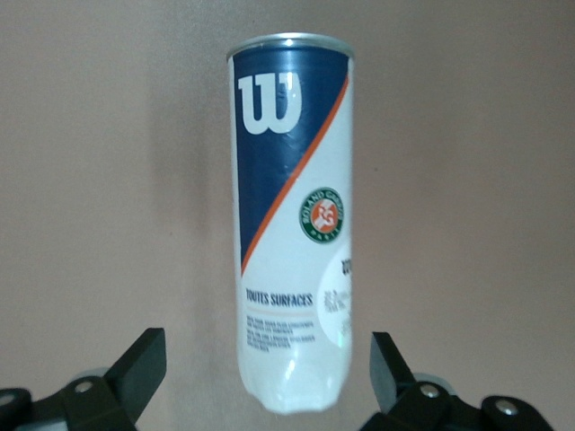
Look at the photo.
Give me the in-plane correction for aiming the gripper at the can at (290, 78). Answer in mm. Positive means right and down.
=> 10, -132
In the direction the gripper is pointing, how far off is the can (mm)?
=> 23
